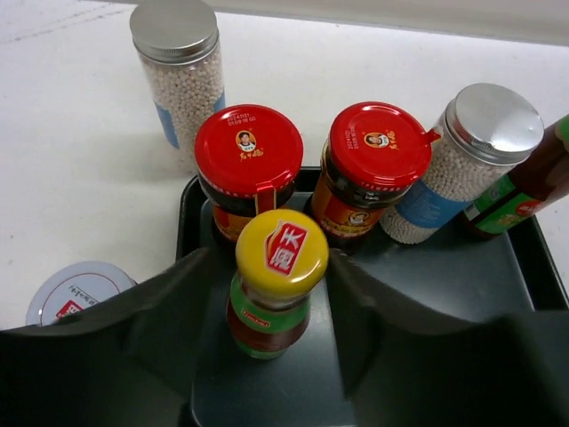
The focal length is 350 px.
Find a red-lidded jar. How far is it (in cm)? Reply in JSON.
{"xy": [247, 144], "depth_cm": 20.9}
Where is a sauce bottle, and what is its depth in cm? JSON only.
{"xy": [536, 182], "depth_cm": 26.3}
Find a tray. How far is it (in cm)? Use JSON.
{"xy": [473, 280], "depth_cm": 32.7}
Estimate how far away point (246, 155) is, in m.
0.21
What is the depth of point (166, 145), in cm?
36.7
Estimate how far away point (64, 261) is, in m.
0.30
